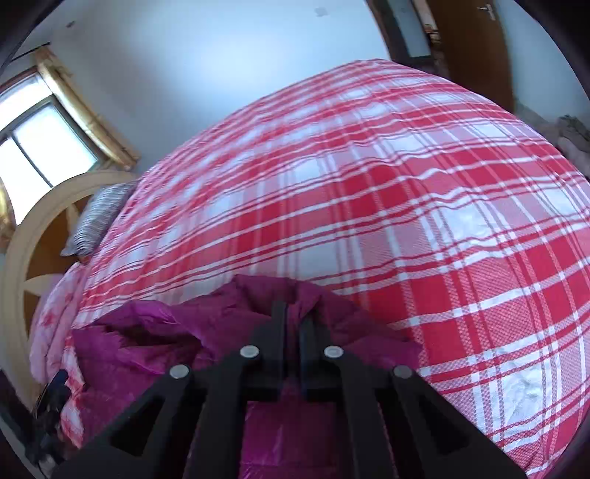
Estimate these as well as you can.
The estimated depth of pixel (189, 173) from the camera is 639 millimetres.
The distance between the camera and pixel (460, 322) comes out to 128 millimetres.
Comparing pixel (357, 205) and pixel (139, 255), the more distant object is pixel (139, 255).
The z-distance from the camera to pixel (313, 358) is 74 millimetres.
In this image, the depth of pixel (236, 225) is roughly 332 millimetres.
Measured point to point, pixel (236, 225) and pixel (387, 333) are 260 millimetres apart.
